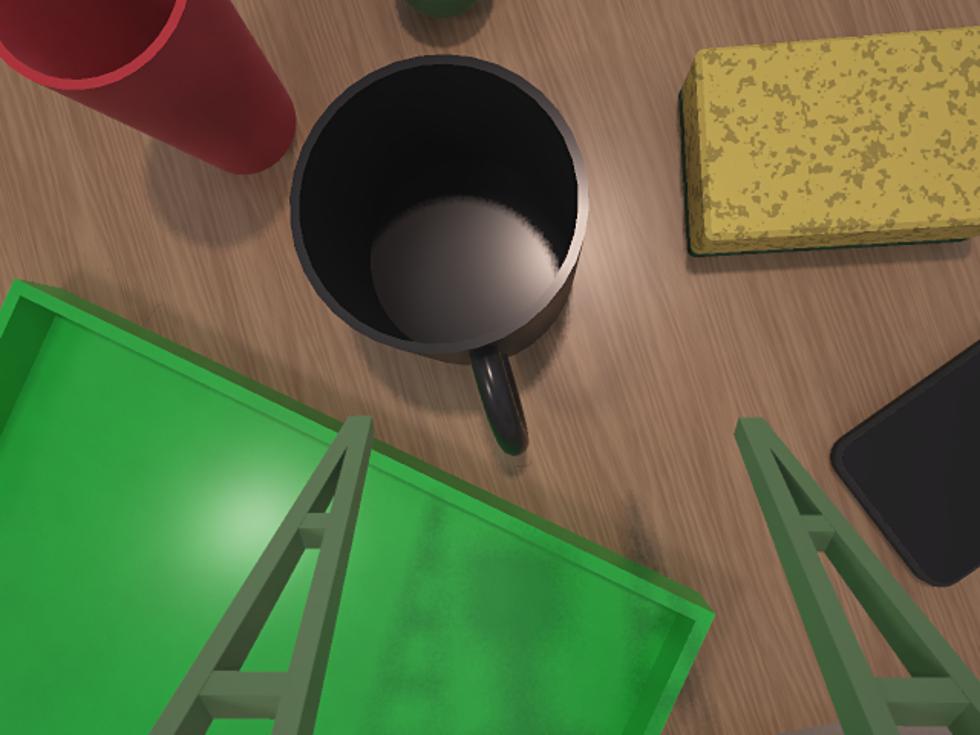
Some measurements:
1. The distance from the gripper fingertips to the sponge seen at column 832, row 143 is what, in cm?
18.3 centimeters in a straight line.
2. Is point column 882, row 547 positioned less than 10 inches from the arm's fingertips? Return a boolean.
True
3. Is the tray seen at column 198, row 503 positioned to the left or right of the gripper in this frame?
Should be left.
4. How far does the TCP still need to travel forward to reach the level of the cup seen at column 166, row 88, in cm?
The cup seen at column 166, row 88: 11.6 centimeters.
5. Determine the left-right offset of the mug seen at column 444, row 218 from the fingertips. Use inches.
I'd say 1.3 inches to the left.
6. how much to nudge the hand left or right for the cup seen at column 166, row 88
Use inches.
About 4.4 inches to the left, I think.
